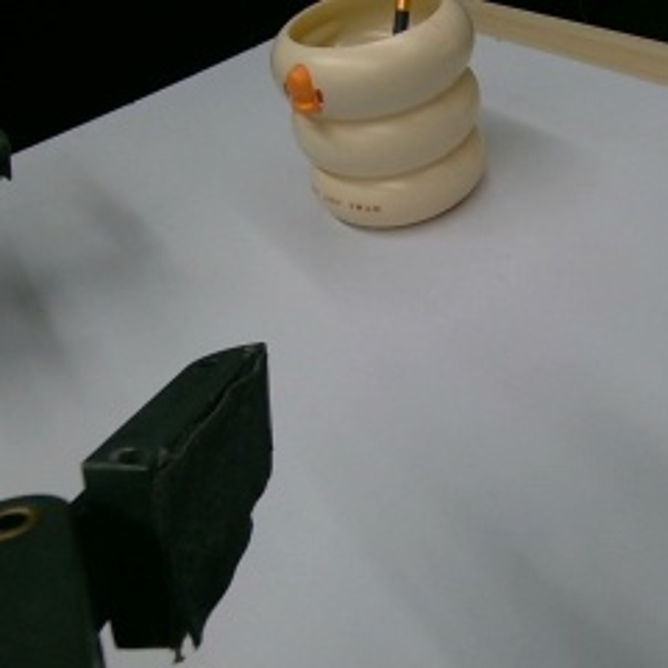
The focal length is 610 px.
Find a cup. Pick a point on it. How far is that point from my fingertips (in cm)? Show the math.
Where the fingertips would meet: pixel (475, 369), depth ≈ 11.2 cm
Cup: pixel (377, 84), depth ≈ 27.6 cm
Ahead = object depth - fingertip depth = 27.6 - 11.2 = 16.4 cm
Right of the fingertips ≈ -3.2 cm
Down from the fingertips ≈ -12.0 cm
Distance = √(ahead² + right² + down²) = √(16.4² + (-3.2)² + (-12.0)²) = 20.6 cm
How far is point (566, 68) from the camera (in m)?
0.439
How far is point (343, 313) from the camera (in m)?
0.298
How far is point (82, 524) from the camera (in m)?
0.065
